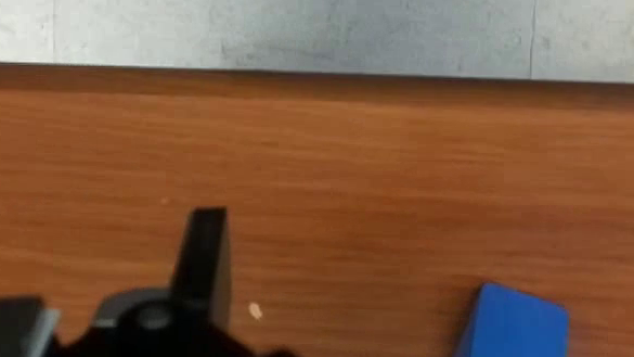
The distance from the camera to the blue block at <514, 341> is 25.5 cm.
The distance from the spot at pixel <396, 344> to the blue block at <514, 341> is 4.0 cm.
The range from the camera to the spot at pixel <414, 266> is 26.7 cm.
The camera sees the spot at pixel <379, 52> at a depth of 100.4 cm.
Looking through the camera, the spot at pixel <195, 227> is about 14.3 cm away.
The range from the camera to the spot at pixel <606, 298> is 26.3 cm.
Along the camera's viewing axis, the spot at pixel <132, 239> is 27.2 cm out.
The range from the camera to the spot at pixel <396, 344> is 27.1 cm.
